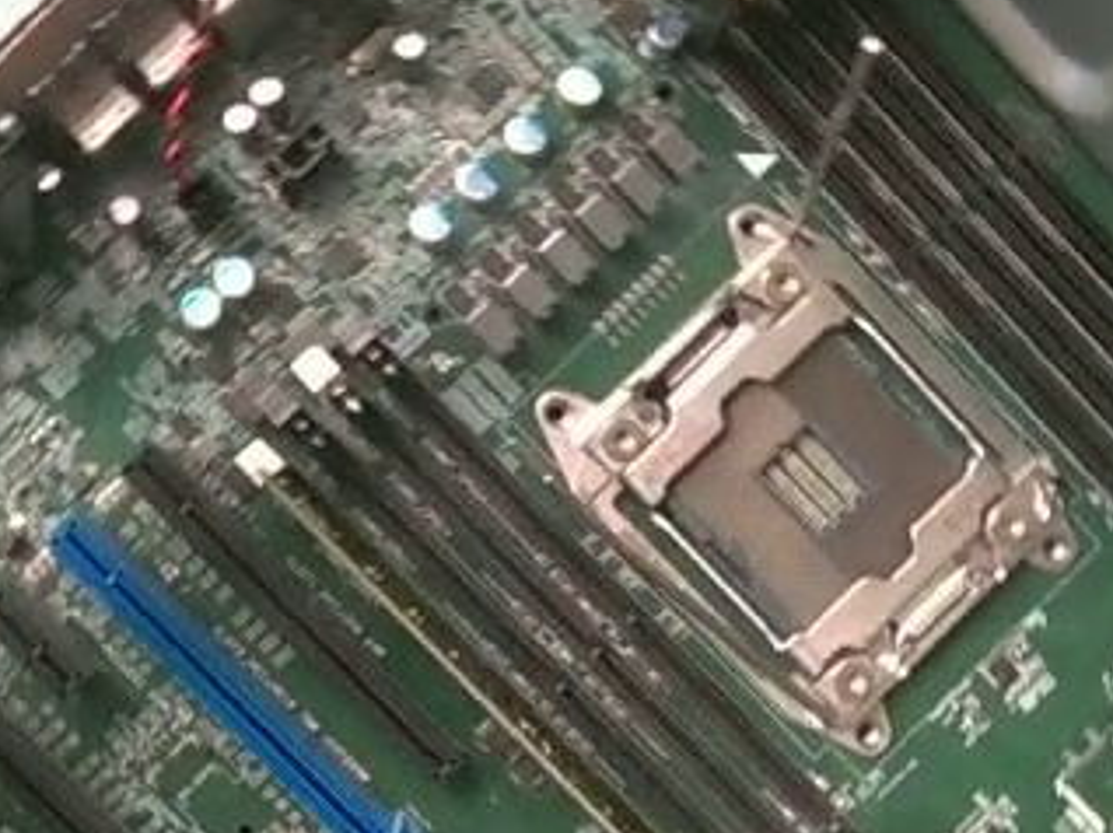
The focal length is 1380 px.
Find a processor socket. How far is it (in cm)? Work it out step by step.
Pixel: (803, 467)
Edges: (674, 338), (953, 623)
Size in pixels = √((953 - 674)² + (623 - 338)²) = 399 px
Physical size ≈ 8.3 cm
Distance from the camera = focal length · physical size / size in pixels = 1380 · 8.3 / 399 = 28.7 cm
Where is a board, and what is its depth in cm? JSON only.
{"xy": [1097, 722], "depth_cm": 29.7}
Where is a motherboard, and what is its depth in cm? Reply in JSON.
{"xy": [600, 432], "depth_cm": 28.2}
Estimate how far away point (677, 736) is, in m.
0.286
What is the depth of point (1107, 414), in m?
0.291
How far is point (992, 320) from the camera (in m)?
0.289
